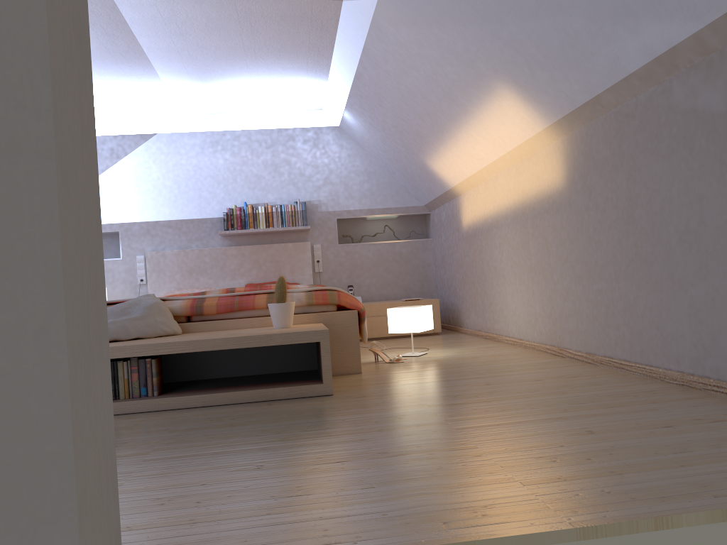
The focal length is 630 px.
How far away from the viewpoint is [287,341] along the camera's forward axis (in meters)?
2.90

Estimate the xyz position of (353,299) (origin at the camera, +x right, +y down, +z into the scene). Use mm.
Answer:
(-61, 161, 3705)

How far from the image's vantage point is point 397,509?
1.38 meters

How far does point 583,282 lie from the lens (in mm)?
3365

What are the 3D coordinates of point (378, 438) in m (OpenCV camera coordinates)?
(0.05, 0.54, 2.04)

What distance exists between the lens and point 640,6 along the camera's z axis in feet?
7.65

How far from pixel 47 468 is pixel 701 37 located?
7.90 feet

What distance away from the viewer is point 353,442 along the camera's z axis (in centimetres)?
200

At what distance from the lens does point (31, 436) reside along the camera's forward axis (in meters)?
0.91

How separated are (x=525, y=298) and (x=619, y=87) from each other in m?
1.74

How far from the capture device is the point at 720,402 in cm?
218

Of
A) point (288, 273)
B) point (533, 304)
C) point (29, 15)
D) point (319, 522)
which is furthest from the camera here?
point (288, 273)

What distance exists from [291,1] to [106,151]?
10.4 ft

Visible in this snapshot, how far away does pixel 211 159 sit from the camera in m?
6.50

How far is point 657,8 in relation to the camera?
2280mm

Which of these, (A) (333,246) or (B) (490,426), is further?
(A) (333,246)

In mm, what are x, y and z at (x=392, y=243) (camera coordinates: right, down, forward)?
(313, -306, 6693)

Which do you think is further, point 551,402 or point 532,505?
point 551,402

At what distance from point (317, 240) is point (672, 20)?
4.64 metres

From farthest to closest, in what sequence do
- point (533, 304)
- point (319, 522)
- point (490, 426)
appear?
point (533, 304)
point (490, 426)
point (319, 522)

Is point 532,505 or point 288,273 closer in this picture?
point 532,505

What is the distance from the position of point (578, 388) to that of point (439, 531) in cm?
158

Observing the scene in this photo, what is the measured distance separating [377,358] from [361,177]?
302 cm
